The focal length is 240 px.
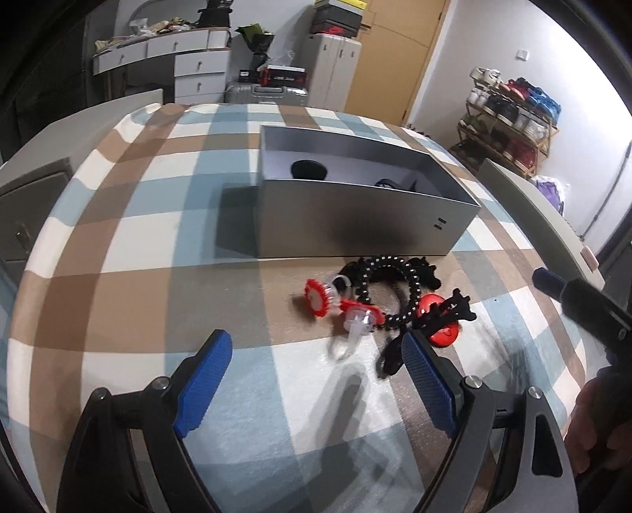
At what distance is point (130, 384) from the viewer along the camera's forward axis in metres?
0.094

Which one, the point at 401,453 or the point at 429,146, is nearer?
the point at 401,453

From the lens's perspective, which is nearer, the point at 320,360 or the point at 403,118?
the point at 320,360

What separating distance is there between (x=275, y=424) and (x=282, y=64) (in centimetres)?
182.9

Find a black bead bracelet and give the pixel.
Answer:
(389, 292)

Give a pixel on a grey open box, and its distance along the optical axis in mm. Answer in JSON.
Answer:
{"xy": [356, 225], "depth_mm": 163}

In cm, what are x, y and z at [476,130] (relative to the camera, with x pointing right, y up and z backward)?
(108.1, 94.1, -118.0)

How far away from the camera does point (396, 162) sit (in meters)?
0.233

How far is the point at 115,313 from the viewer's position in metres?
0.116

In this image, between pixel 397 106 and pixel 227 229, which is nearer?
pixel 227 229

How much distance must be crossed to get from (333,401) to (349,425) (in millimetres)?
16

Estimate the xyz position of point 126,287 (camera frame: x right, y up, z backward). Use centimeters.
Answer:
(-13.1, -1.2, -12.9)

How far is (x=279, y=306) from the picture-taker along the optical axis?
0.149 m

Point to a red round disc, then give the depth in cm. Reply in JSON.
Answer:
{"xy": [441, 334], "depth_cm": 15.3}

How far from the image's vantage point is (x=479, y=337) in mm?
165

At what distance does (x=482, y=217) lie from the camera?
0.311 metres

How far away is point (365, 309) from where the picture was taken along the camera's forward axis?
13.6cm

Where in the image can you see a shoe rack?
(510, 118)

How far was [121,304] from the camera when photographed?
0.121 m

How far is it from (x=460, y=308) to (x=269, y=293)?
138 millimetres

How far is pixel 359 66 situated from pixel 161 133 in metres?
2.113
